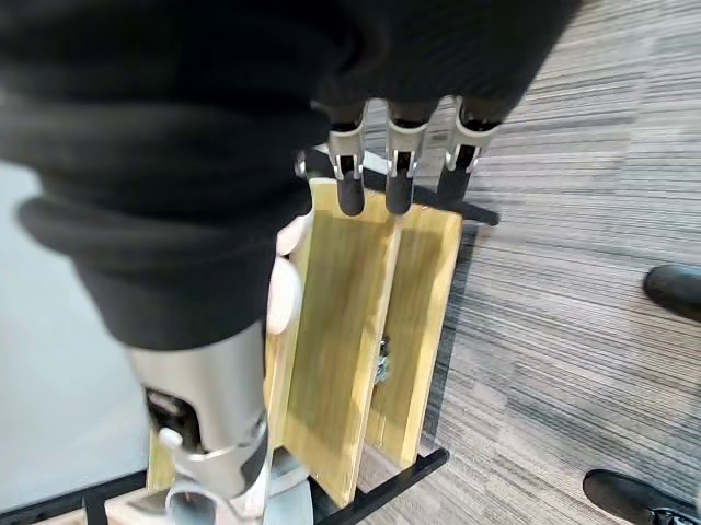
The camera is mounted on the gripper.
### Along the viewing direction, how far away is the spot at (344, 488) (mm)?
Estimated at 573 millimeters.

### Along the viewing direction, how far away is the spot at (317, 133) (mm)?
Estimated at 63 millimeters.

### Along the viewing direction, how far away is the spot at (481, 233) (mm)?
Estimated at 699 millimeters.

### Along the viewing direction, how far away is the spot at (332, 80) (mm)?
Estimated at 61 millimeters.

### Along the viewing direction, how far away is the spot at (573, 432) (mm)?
Estimated at 579 millimeters.

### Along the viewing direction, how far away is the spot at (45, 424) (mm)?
Estimated at 465 millimeters.

